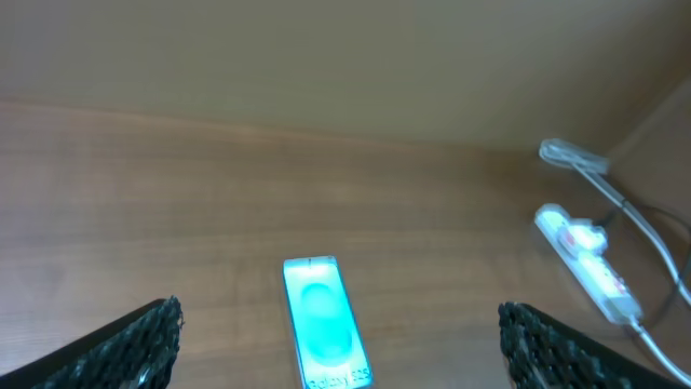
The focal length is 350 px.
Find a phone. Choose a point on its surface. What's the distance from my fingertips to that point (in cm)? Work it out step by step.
Where the fingertips would meet: pixel (342, 319), depth ~ 9.5 cm
Phone: pixel (332, 356), depth ~ 35.1 cm
Ahead = object depth - fingertip depth = 35.1 - 9.5 = 25.6 cm
Right of the fingertips ~ -1.3 cm
Down from the fingertips ~ 12.8 cm
Straight-line distance = sqrt(ahead**2 + right**2 + down**2) = sqrt(25.6**2 + (-1.3)**2 + 12.8**2) = 28.7 cm
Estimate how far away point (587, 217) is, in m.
0.696
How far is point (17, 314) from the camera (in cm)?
30.2
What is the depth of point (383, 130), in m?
0.691
